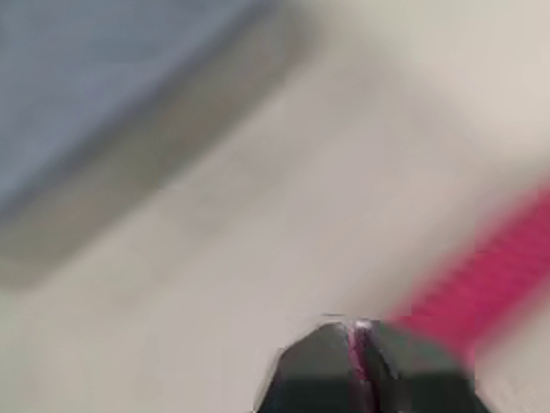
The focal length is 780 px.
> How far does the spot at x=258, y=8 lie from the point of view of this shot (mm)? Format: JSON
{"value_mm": 217}
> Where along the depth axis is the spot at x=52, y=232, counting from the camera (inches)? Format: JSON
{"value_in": 7.8}
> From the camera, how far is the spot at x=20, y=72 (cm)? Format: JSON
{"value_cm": 21.0}
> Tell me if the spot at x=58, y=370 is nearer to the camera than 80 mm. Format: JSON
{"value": false}
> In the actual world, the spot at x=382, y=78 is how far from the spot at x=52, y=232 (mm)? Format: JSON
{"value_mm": 101}
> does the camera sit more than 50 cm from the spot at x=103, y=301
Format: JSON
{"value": false}
